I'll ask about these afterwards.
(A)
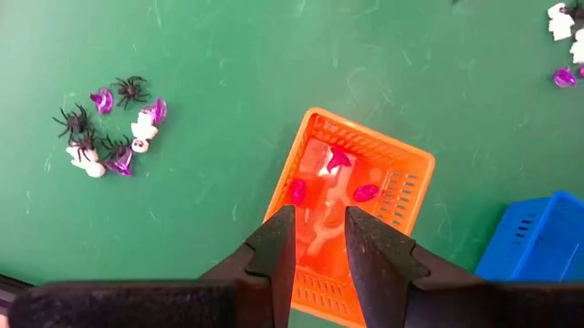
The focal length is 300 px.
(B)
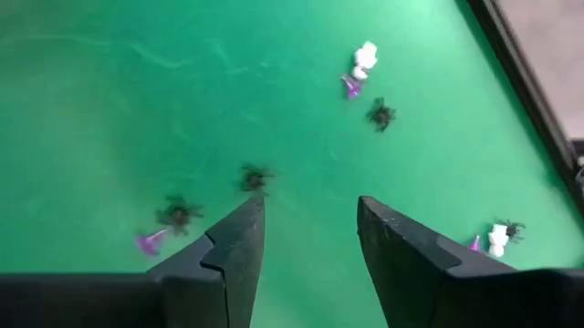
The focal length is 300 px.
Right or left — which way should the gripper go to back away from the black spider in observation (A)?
right
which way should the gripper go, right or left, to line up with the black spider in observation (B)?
right
